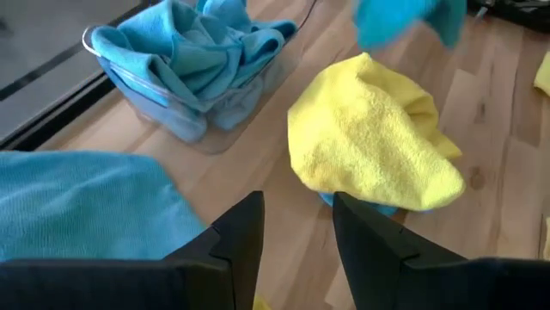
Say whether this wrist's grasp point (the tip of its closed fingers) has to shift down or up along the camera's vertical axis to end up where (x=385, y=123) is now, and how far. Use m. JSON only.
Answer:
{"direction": "up", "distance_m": 0.053}

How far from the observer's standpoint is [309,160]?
0.925ft

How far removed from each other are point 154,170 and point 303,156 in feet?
0.54

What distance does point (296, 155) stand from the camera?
29.0 cm

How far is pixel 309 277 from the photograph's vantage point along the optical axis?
0.27 meters

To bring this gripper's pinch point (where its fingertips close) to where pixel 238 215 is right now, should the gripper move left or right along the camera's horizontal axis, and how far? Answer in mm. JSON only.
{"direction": "left", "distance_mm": 21}

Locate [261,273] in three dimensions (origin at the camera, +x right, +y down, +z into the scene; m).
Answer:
(-0.015, 0.112, 0.270)

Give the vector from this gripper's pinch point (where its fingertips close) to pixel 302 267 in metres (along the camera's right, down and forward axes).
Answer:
(0.016, 0.090, 0.166)

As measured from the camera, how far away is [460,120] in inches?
15.47

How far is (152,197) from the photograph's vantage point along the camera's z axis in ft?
0.95

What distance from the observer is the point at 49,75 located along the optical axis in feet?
4.92

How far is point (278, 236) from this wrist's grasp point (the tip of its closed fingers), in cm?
19.1

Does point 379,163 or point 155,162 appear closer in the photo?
point 379,163

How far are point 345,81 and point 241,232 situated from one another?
9.93 inches

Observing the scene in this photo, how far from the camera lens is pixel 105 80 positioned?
379mm

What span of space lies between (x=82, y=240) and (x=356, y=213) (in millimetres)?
265

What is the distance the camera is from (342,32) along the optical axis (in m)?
0.48

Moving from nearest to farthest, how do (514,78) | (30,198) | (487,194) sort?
(30,198), (487,194), (514,78)

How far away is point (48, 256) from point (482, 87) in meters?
0.59

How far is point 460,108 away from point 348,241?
1.357ft

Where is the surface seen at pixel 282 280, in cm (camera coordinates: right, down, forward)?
(0.5, 11.8, 26.8)

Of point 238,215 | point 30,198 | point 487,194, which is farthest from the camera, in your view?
point 487,194

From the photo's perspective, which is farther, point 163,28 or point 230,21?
point 230,21

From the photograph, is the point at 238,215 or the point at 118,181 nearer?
the point at 238,215

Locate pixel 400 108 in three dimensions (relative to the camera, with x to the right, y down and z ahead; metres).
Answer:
(0.123, -0.049, 0.277)

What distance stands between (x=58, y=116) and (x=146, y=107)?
13.1cm

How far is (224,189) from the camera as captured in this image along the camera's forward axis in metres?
0.31
